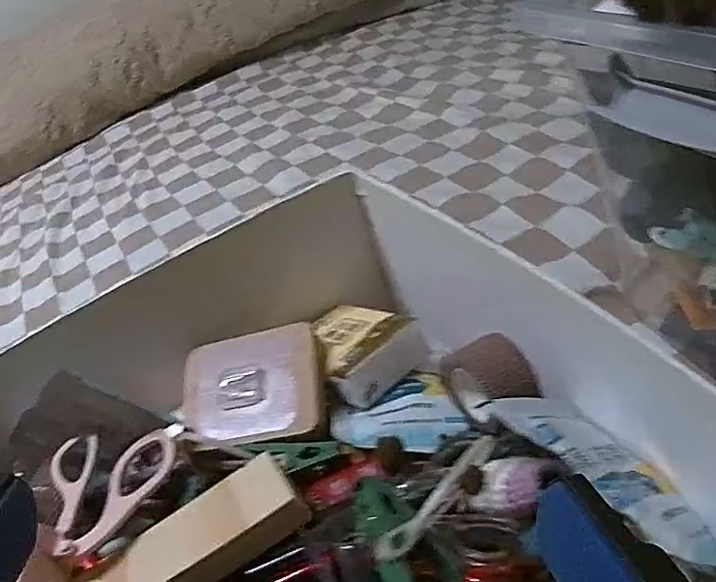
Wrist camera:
<question>How much distance lies between the surface at (x=580, y=30) and the tan block @ (x=208, y=547), point to point? Round it.</question>
<answer>0.28 meters</answer>
<question>The surface at (x=347, y=35) vs the tan block @ (x=208, y=547): is the first one farther from the camera? (Y/N)</question>
<answer>Y</answer>
<question>Range to the surface at (x=392, y=25)? Round it.</question>
<answer>0.93 meters</answer>
